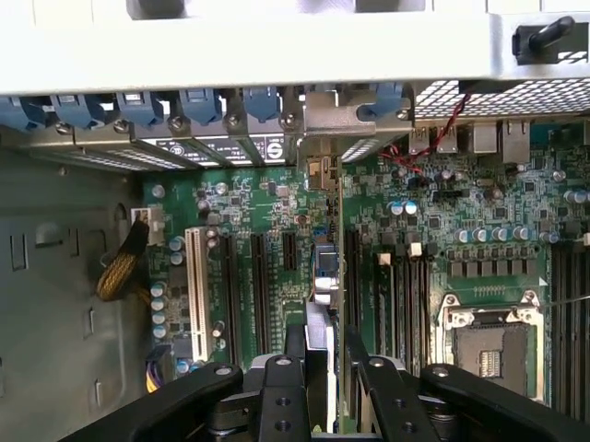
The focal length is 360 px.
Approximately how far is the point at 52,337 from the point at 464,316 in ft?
0.77

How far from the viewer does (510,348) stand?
0.812 ft

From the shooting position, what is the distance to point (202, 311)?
0.23 m

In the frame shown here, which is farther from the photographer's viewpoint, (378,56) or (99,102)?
(99,102)

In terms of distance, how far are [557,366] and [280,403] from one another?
9.96 inches

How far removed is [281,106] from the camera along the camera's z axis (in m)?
0.13

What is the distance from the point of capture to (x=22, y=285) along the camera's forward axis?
14.0cm

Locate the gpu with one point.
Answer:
(323, 271)

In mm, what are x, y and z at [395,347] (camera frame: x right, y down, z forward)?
(69, 83, 245)

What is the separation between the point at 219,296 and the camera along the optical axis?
0.798ft

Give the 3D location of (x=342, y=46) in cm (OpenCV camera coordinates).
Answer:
(1.2, -4.4, 8.8)

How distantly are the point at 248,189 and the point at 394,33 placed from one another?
0.16 m

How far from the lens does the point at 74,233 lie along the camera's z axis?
175 millimetres

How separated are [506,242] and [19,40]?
27.0 cm

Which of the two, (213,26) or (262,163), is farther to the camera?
(262,163)

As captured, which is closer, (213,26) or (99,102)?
(213,26)

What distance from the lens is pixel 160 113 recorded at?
12.4cm

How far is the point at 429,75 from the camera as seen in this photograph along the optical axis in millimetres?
90
